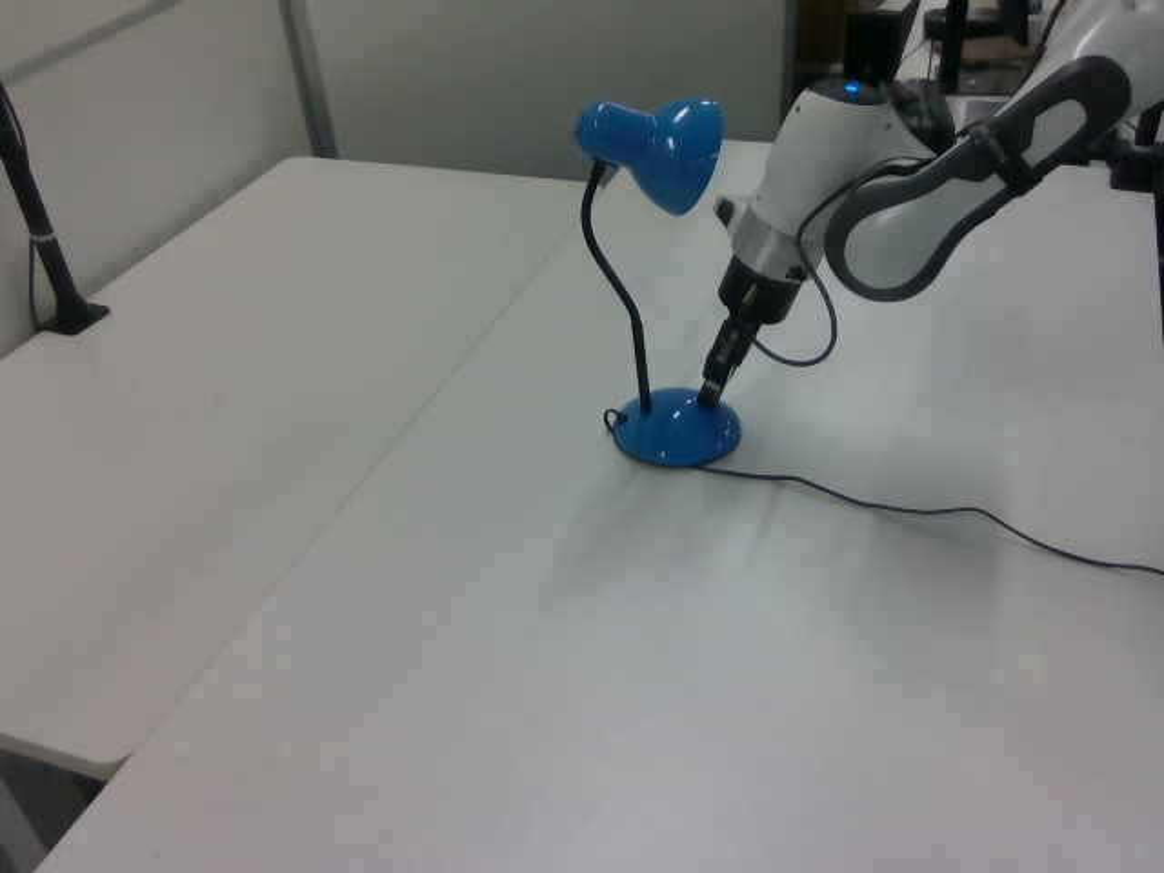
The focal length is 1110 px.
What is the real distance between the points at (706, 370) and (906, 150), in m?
0.283
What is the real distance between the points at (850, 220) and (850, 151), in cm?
9.0
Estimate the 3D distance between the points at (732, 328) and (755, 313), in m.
0.029
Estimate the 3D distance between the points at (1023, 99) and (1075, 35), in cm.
6.0
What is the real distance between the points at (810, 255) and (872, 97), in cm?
15.0
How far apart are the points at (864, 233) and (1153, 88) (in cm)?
23.5
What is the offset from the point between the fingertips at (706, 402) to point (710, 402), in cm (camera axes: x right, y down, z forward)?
0.2, 0.1, -1.9
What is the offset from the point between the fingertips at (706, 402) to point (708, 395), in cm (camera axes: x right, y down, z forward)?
-0.1, -0.7, -2.2
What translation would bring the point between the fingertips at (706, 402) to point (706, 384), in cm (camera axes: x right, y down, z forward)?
-0.3, -1.8, -2.8
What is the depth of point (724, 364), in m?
1.089
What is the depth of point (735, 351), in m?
1.110
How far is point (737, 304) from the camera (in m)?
1.080
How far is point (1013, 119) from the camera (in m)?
0.851
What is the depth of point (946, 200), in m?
0.884
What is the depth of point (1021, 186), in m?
0.869
